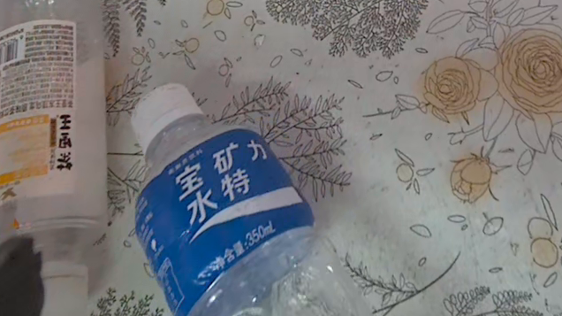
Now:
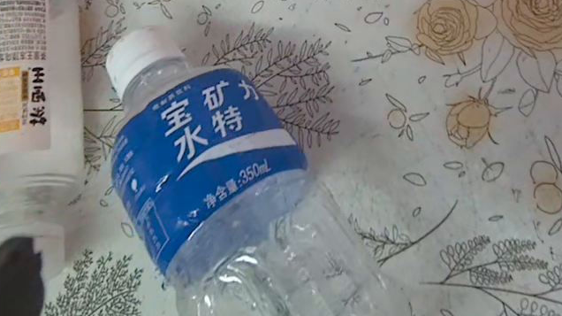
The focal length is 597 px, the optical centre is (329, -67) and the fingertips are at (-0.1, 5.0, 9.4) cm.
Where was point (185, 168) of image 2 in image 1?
[197, 231]
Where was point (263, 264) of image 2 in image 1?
out of view
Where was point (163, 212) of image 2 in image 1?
[178, 272]
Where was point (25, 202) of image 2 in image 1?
[52, 243]
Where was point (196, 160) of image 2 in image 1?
[207, 223]
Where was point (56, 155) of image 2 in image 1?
[81, 198]
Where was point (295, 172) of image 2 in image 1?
[303, 229]
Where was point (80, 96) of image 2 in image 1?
[105, 140]
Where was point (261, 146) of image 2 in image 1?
[267, 208]
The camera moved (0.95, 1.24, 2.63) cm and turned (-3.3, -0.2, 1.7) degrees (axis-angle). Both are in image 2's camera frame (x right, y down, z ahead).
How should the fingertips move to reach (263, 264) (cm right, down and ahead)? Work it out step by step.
Same point in image 1: out of view, so can't triangulate
Estimated depth ≈ 20.5 cm
Right of the camera ≈ -2.3 cm
Down from the camera ≈ 10.7 cm
Offset = (right, down, depth) − fingertips = (-2.3, 10.7, 20.5) − (-0.1, 5.0, 9.4) = (-2.2, 5.7, 11.1) cm
If I closed now, would that point be between the fingertips? no
